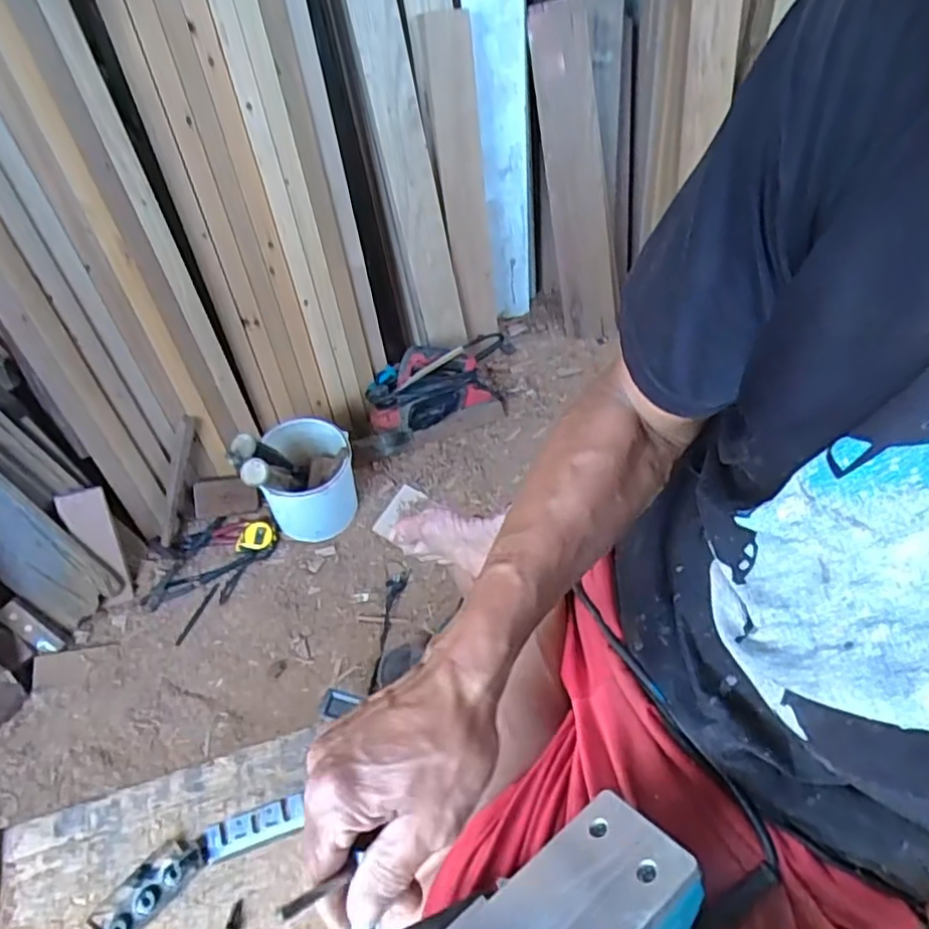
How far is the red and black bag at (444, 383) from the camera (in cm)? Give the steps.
Opposite edges: (368, 417), (504, 397)
True size ≈ 29.7 cm
Size in pixels = √((504 - 368)² + (417 - 397)²) = 137 px
Focal length ≈ 670 px
Distance from the camera = focal length × true size / size in pixels = 670 × 29.7 / 137 = 145.2 cm
